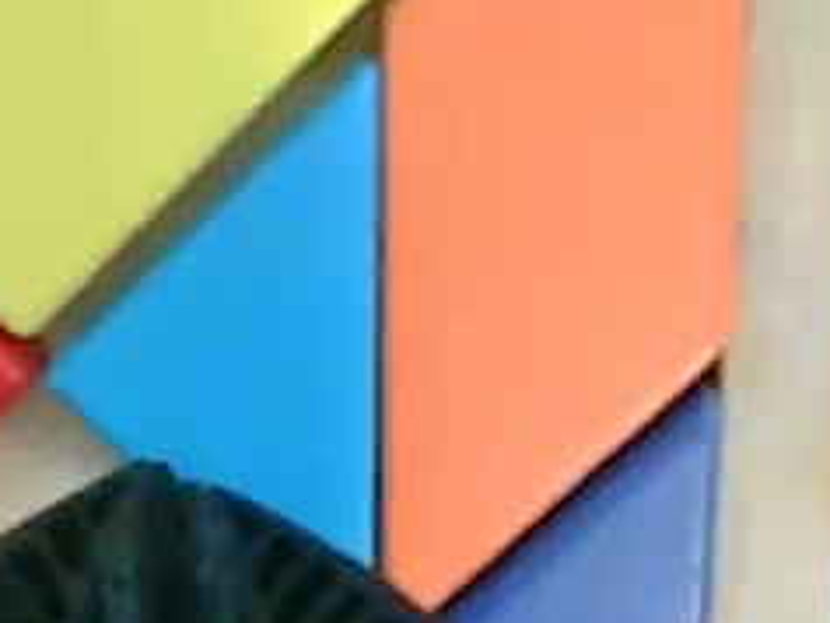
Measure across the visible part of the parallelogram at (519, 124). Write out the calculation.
True size ≈ 2.6 cm
Opposite edges: (385, 118), (742, 134)
Apparent size = sqrt((742 - 385)^2 + (134 - 118)^2) = 357 px
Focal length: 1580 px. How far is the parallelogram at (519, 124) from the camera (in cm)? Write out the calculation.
Distance from the camera = focal length * true size / apparent size = 1580 * 2.6 / 357 = 11.5 cm
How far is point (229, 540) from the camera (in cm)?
11.3
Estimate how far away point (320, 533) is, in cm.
12.1
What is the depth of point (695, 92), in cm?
11.4
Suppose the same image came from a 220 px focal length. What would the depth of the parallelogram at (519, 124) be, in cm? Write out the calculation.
Distance from the camera = focal length * true size / apparent size = 220 * 2.6 / 357 = 1.6 cm
